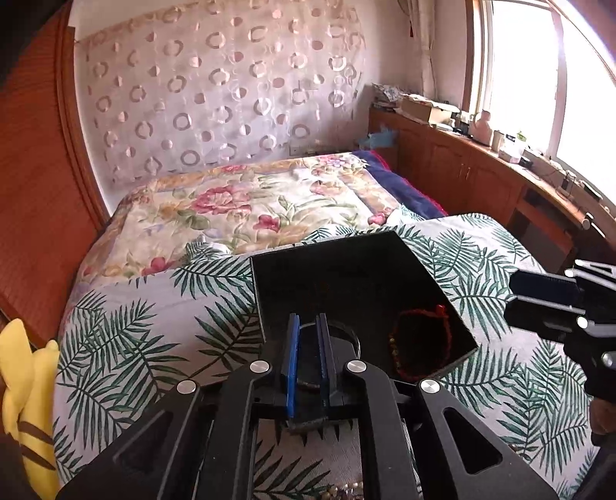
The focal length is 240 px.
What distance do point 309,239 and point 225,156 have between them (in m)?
1.50

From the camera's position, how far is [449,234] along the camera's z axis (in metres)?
0.29

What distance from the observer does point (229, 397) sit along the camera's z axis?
0.203 ft

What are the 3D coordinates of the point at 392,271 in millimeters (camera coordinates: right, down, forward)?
(76, 9, 203)

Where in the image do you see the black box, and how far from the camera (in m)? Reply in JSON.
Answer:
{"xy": [346, 277], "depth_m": 0.209}

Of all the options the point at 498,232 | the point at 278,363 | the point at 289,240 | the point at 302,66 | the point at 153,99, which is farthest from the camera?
the point at 302,66

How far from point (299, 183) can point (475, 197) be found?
103.2 centimetres

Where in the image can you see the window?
(539, 77)

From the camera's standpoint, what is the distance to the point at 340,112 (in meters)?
1.72

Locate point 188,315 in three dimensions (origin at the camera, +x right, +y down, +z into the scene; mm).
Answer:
(-114, 51, 203)

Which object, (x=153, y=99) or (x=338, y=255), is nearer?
(x=338, y=255)

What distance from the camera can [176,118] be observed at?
1.35 meters

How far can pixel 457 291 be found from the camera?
22.1 centimetres

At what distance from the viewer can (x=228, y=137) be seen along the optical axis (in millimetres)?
1626

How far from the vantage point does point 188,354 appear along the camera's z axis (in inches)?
6.85

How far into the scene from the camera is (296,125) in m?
1.73

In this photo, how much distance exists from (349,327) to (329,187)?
89.8 cm

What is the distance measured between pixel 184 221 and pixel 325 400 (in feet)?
2.97

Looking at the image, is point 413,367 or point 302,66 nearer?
point 413,367
